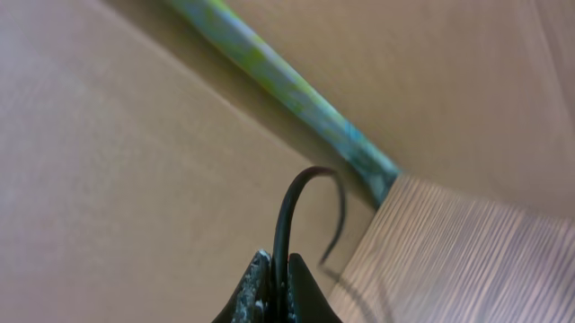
nearest pick (pixel [175, 306], pixel [356, 82]):
pixel [356, 82]
closer to camera (pixel [543, 135] vs pixel [207, 38]):
pixel [543, 135]
more remote of pixel [239, 37] and pixel [72, 239]:
pixel [239, 37]
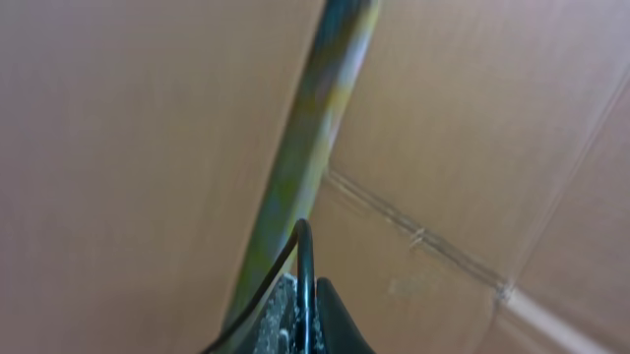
nearest pick (pixel [145, 102], pixel [59, 48]):
pixel [59, 48]
closer to camera (pixel [180, 23] vs pixel [92, 313]):
pixel [180, 23]
more remote of pixel [521, 316] and pixel [149, 68]:
pixel [149, 68]
